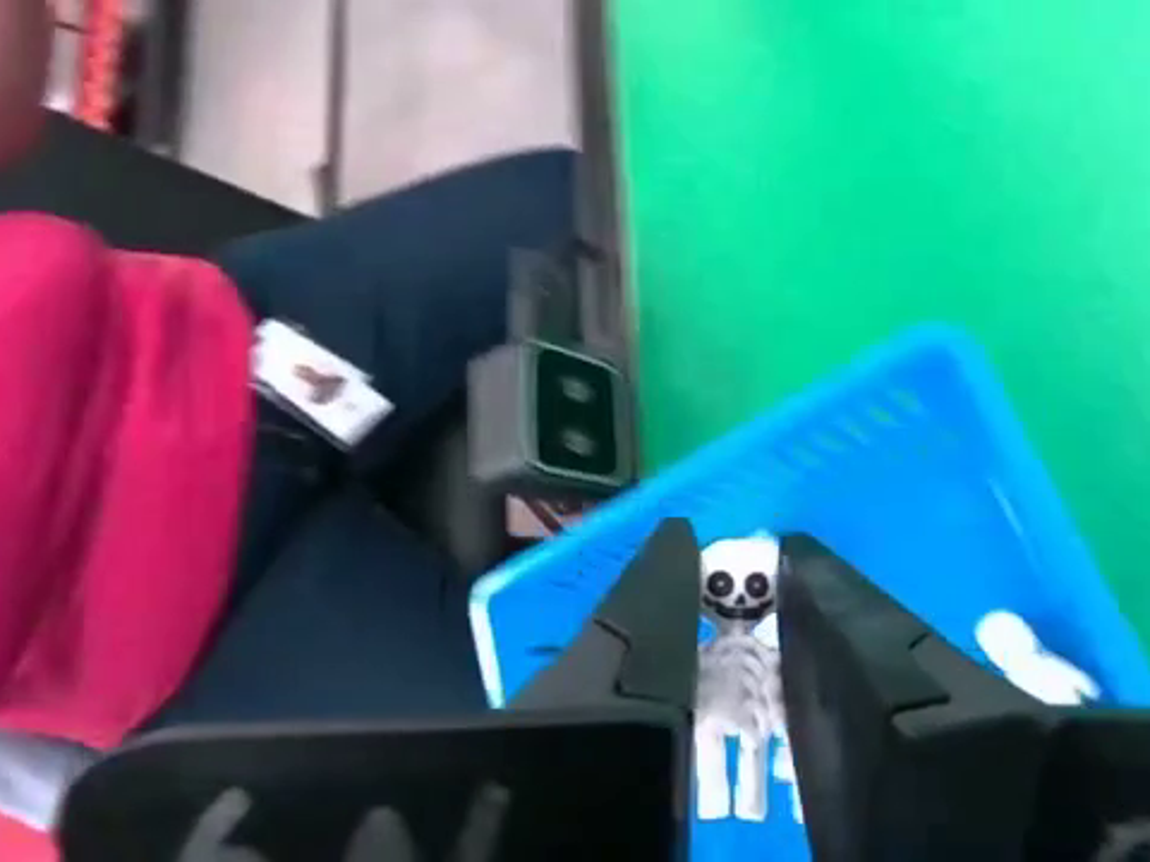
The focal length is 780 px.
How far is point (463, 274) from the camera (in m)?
0.581
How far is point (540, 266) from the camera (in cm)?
28.2
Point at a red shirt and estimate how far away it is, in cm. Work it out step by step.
Position in the image: (70, 458)
Edge pixels: (71, 226), (71, 736)
Apparent size = 736 - 226 = 510 px
Physical size: about 33.1 cm
Depth = focal length * physical size / apparent size = 780 * 33.1 / 510 = 50.6 cm
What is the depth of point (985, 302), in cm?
22.1
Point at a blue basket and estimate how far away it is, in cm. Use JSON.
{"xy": [890, 465], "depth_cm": 20.6}
